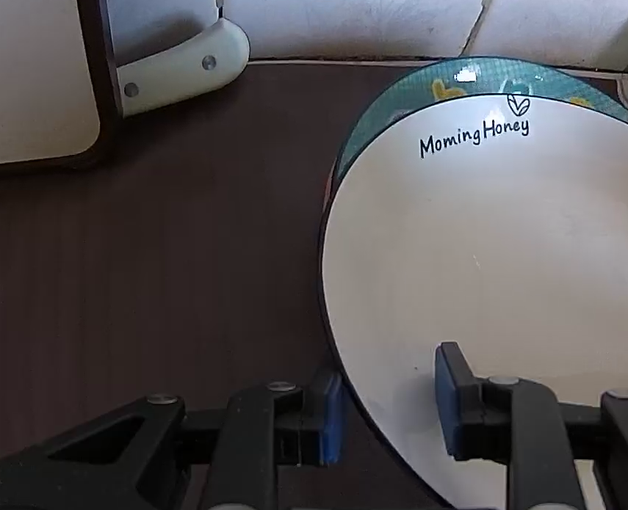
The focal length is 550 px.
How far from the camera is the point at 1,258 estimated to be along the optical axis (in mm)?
223

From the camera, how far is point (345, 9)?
0.278 m

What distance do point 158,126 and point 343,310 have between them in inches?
6.33

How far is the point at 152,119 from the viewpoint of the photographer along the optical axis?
262mm

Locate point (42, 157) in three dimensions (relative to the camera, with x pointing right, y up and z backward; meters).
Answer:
(-0.131, 0.045, -0.239)

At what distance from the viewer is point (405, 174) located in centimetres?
18.9

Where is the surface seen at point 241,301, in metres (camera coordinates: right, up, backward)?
(-0.030, -0.019, -0.228)

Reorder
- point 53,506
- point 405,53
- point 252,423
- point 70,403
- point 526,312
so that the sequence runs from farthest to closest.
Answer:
point 405,53 → point 70,403 → point 526,312 → point 252,423 → point 53,506

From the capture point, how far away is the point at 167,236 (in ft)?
0.780

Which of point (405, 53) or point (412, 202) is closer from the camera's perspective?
point (412, 202)

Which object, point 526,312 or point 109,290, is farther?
point 109,290

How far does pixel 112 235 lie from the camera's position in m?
0.235

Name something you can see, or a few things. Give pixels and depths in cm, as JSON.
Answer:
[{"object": "dark counter", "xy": [53, 277], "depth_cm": 22.3}, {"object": "white plate", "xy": [544, 257], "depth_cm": 19.0}]

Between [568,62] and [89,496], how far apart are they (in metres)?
0.372

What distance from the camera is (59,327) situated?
0.214 m

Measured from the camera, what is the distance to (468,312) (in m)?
0.176

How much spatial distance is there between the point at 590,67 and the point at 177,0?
27.7 cm

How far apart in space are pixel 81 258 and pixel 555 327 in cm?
19.5
